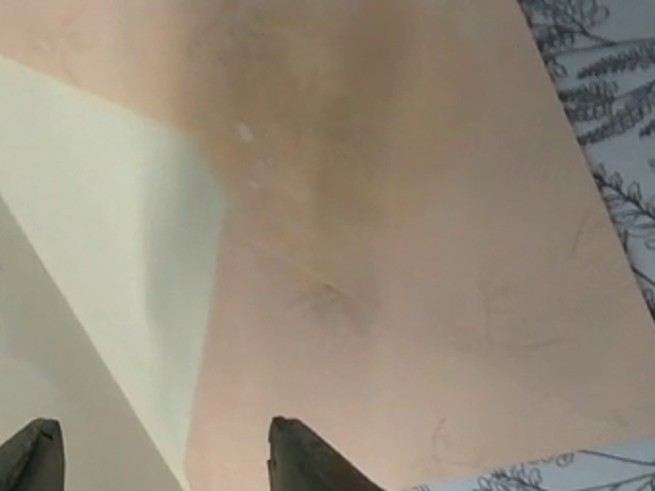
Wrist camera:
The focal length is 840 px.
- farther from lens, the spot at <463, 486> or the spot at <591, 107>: the spot at <463, 486>
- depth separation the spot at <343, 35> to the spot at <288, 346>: 2.7 cm
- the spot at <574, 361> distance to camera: 16.9 cm
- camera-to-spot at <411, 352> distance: 17.6 cm
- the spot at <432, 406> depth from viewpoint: 18.0 cm
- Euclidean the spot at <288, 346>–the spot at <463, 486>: 4.8 cm
